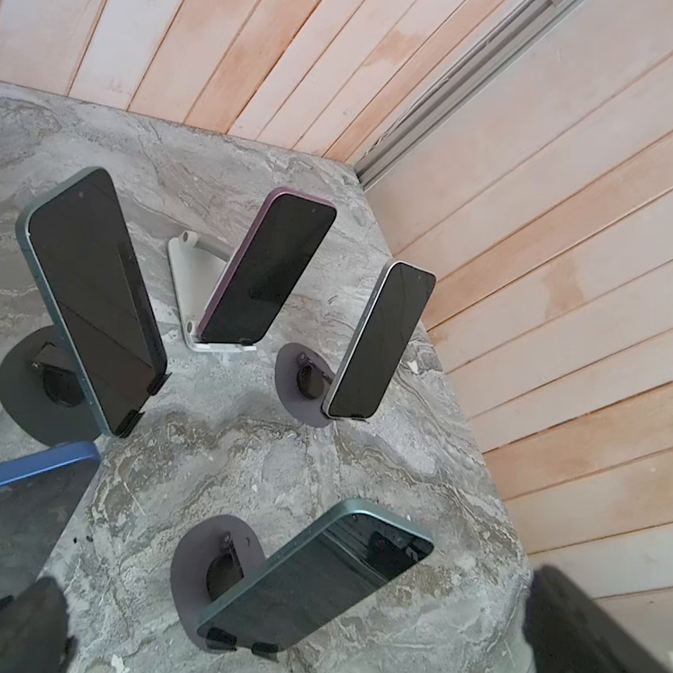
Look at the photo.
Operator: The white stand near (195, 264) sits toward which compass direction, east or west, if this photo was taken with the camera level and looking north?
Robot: west
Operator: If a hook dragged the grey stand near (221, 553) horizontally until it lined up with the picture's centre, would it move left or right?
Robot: right
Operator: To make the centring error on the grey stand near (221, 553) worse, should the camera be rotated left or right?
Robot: right
